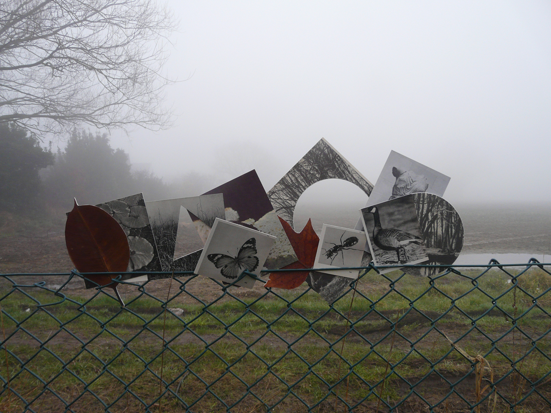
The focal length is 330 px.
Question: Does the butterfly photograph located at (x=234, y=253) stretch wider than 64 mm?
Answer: yep

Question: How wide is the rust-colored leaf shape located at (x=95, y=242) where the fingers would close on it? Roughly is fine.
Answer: 94 mm

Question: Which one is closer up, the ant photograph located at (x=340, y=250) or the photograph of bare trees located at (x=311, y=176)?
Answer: the ant photograph

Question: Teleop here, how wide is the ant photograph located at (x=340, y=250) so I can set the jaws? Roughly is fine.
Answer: 80 mm

